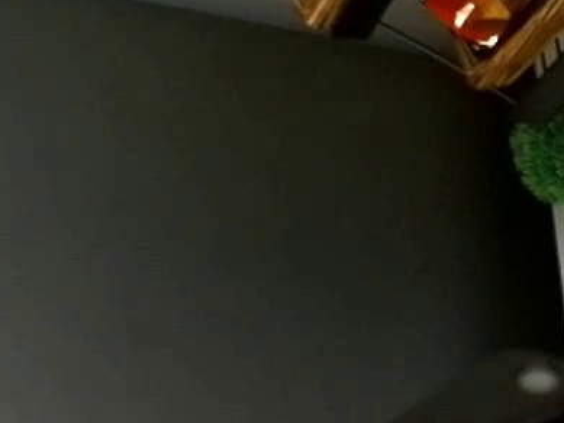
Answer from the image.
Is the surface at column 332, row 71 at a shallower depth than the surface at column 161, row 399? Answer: no
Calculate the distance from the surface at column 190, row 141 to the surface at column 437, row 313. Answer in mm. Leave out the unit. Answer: 307
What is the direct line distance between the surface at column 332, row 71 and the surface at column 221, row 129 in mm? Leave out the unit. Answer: 156
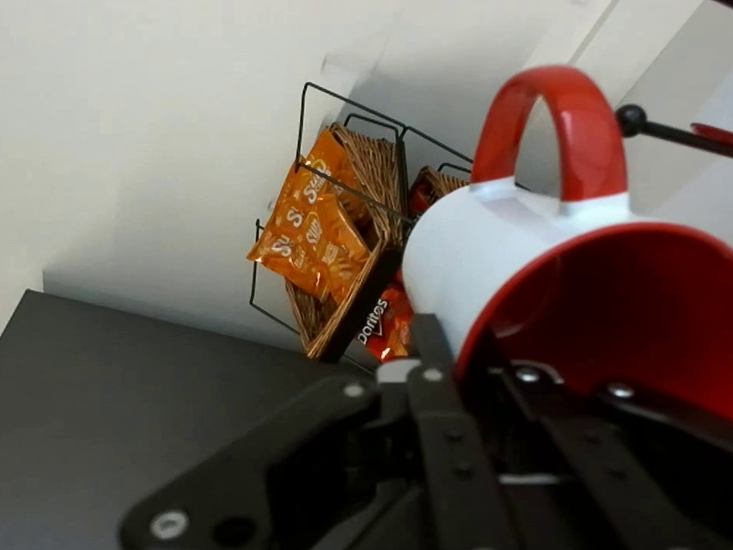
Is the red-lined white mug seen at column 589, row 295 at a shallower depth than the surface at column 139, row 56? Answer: yes
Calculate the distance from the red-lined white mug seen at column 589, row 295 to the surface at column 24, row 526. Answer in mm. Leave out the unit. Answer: 987
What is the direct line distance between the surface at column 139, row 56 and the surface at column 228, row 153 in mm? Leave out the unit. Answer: 193
